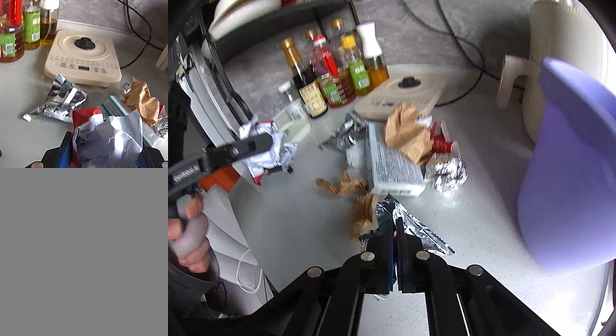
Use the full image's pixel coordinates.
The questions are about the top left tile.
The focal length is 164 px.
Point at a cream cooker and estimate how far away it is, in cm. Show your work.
Position in the image: (84, 57)
Opposite edges: (48, 53), (118, 63)
Size in pixels = √((118 - 48)² + (63 - 53)²) = 71 px
Physical size ≈ 17.2 cm
Distance = focal length × physical size / size in pixels = 164 × 17.2 / 71 = 39.7 cm
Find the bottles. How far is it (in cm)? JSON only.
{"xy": [6, 14], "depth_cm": 27.4}
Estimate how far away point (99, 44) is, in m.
0.447
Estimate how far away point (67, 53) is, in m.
0.378
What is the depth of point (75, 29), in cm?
47.5
